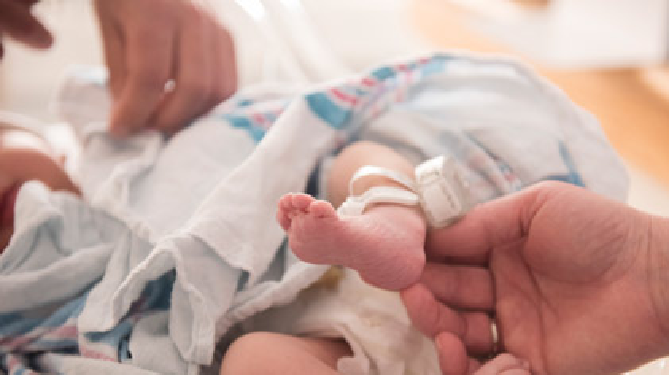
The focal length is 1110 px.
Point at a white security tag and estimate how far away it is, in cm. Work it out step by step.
Pixel: (442, 191)
Edges: (434, 158), (448, 223)
Apparent size = √((448 − 434)² + (223 − 158)²) = 66 px
Actual size ≈ 3.1 cm
Distance = focal length × actual size / apparent size = 1110 × 3.1 / 66 = 52.1 cm
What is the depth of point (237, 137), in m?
0.593
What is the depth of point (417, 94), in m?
0.613
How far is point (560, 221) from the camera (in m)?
0.486
